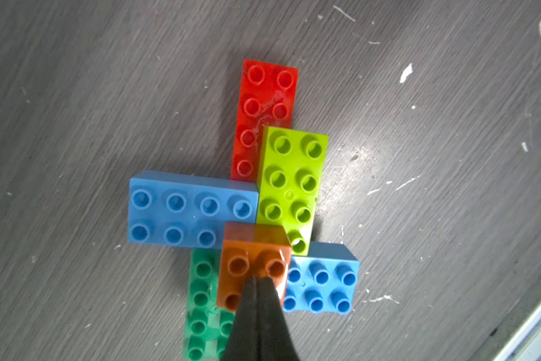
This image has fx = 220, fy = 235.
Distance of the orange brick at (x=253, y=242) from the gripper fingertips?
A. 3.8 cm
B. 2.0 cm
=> B.
